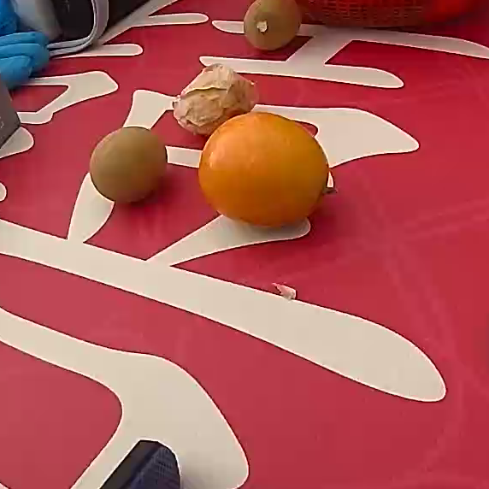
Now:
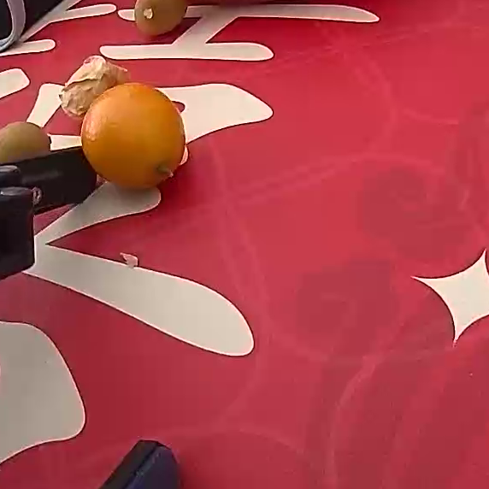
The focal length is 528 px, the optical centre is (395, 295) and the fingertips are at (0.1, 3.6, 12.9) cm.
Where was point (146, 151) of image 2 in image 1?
[300, 176]
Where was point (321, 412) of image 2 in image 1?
out of view
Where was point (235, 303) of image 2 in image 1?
[419, 345]
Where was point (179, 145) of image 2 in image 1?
[324, 171]
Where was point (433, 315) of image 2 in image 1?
out of view
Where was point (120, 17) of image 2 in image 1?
[215, 28]
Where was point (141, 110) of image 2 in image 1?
[288, 131]
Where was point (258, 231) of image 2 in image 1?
[432, 270]
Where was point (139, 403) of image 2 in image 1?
[316, 452]
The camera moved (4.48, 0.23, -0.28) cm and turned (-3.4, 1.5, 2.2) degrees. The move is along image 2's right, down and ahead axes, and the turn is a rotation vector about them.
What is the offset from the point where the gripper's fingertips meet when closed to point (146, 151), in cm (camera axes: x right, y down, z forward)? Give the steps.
Match in image 1: (300, 176)
Lens distortion: too large to triangulate
Depth ≈ 14.2 cm
Right of the camera ≈ -7.5 cm
Down from the camera ≈ -4.3 cm
Offset = (right, down, depth) - fingertips = (-7.5, -4.3, 14.2) - (0.1, 3.6, 12.9) = (-7.6, -7.9, 1.3) cm
If I closed now, would that point be between the fingertips? no
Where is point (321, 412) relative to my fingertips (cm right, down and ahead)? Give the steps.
Match in image 1: out of view, so can't triangulate
Depth ≈ 11.9 cm
Right of the camera = (x - centre x) * depth / focal length = (321 - 395) * 11.9 / 528 = -1.7 cm
Down from the camera = (y - centre y) * depth / focal length = (412 - 295) * 11.9 / 528 = 2.6 cm
Offset = (right, down, depth) - fingertips = (-1.7, 2.6, 11.9) - (0.1, 3.6, 12.9) = (-1.8, -1.0, -1.0) cm
If I closed now, would that point be between the fingertips? maybe
